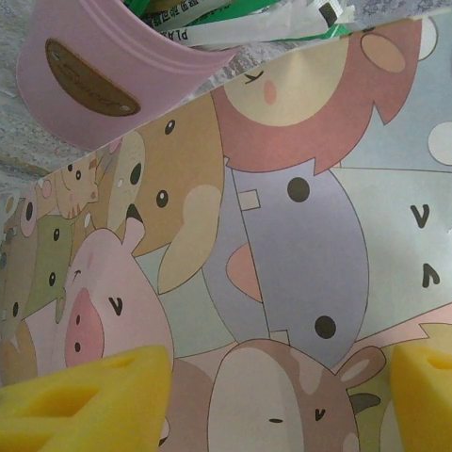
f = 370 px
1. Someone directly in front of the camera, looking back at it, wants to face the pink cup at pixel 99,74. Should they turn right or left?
Right.
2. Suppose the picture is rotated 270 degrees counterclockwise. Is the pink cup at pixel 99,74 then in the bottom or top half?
Top.
